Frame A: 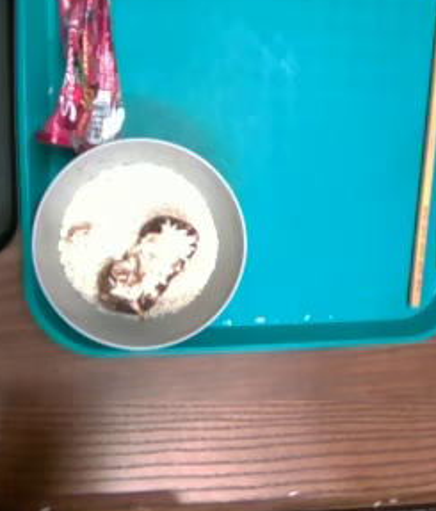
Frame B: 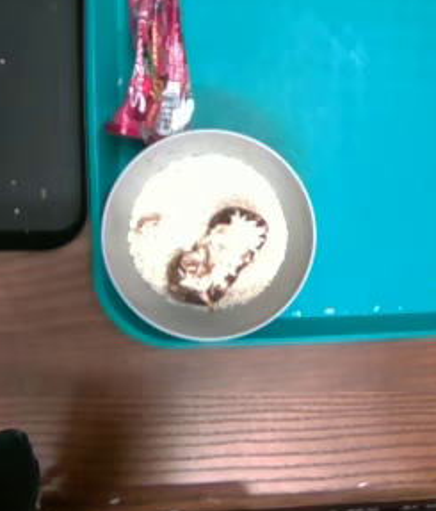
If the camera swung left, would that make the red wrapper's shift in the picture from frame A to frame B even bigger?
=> Yes.
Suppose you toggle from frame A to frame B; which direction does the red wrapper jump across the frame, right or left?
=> Right.
